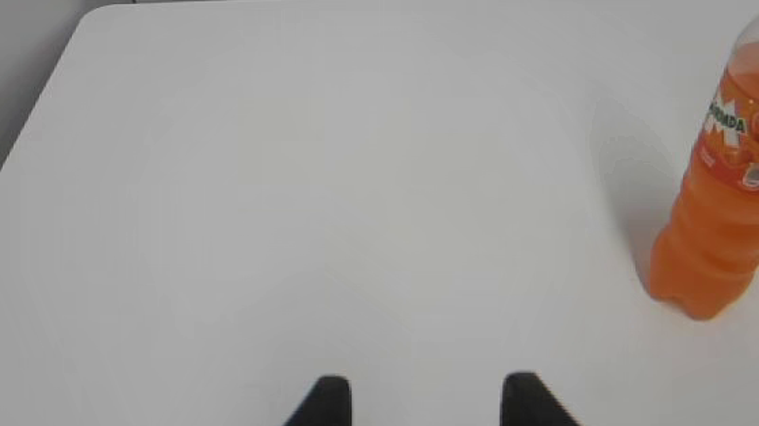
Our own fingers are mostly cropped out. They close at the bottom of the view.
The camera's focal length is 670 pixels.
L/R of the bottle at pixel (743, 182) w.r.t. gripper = Right
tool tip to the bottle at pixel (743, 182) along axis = 229 mm
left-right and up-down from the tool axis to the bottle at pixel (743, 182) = Right by 164 mm and down by 25 mm
